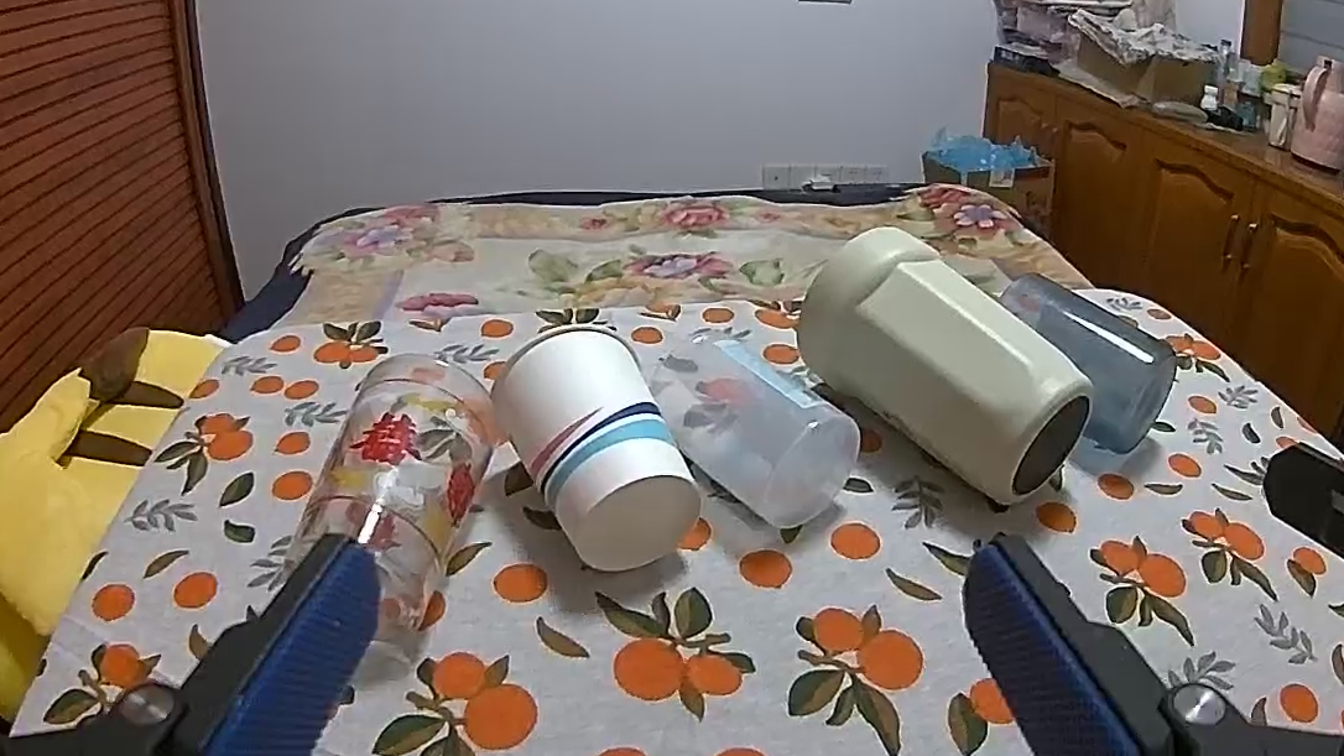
> To check whether a tray fits between them, you run a ruler from the yellow plush at column 37, row 484 toward the white paper cup at column 573, row 406. Which way in the picture does it point, right or left?
Right.
> To grab the yellow plush at column 37, row 484 from the side while staying clear of the white paper cup at column 573, row 406, approach from its right or left side, camera's view?
Left.
